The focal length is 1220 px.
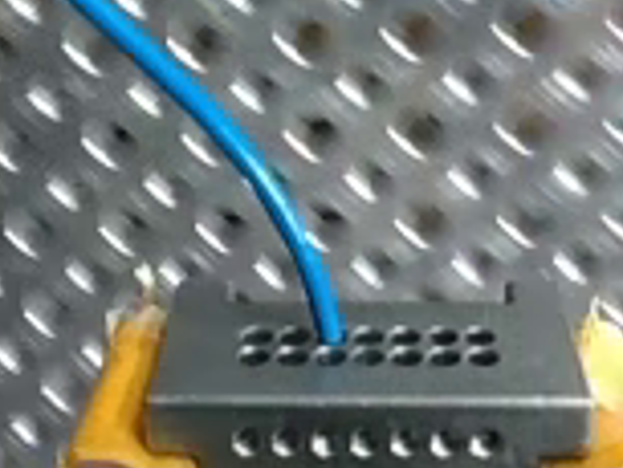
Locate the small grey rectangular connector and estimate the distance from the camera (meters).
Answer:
(372, 384), 0.122 meters

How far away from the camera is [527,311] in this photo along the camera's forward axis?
132mm

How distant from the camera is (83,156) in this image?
242mm

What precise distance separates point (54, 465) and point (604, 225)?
13.5cm

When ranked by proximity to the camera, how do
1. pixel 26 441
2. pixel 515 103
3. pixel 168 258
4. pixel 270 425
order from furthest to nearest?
1. pixel 26 441
2. pixel 168 258
3. pixel 515 103
4. pixel 270 425

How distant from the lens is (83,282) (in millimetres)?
258

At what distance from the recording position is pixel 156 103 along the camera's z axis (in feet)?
0.772

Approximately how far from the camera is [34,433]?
0.281m

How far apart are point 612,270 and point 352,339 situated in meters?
0.124

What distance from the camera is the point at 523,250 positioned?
9.45 inches

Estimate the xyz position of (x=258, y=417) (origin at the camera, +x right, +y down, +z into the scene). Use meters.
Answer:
(-0.005, 0.018, 0.121)

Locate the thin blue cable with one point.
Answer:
[99,18]

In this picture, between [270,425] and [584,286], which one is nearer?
[270,425]

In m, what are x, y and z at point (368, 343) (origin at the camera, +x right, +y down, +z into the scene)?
(0.006, 0.012, 0.129)

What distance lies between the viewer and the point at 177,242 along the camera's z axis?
24.9 cm

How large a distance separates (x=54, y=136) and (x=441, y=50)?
78mm

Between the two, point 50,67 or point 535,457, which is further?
point 50,67

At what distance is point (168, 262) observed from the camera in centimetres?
25.2
